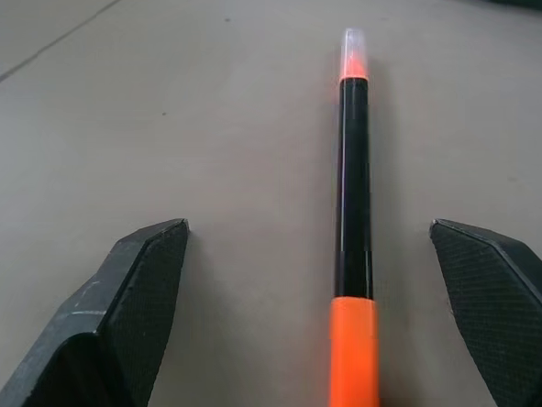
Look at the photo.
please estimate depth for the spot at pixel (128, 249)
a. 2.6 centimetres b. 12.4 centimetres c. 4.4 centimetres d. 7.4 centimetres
d
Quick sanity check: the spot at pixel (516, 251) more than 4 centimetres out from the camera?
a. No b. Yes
b
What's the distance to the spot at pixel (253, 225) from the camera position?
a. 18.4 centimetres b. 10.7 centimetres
b
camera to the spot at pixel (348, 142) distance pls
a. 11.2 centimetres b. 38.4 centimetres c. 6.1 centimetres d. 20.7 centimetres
a
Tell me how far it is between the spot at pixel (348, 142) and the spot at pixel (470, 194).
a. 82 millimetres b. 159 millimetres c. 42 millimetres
c
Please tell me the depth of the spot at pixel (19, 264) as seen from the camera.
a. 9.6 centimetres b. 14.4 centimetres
a
